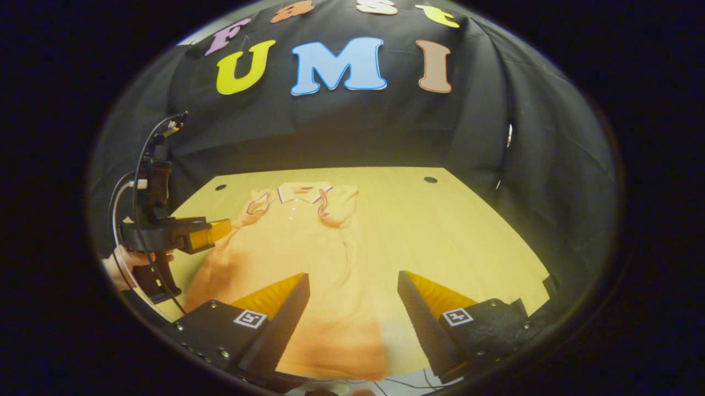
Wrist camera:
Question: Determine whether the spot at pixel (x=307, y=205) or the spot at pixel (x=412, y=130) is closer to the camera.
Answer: The spot at pixel (x=307, y=205)

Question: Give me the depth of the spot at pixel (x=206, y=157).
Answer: 59.6 cm

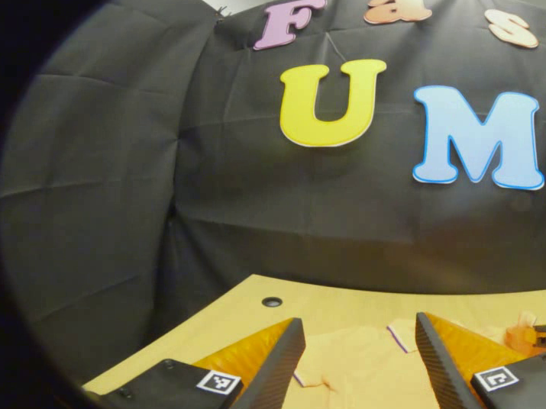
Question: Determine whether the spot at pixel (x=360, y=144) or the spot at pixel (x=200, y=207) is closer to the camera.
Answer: The spot at pixel (x=360, y=144)

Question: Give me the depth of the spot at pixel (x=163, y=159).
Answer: 101.9 cm

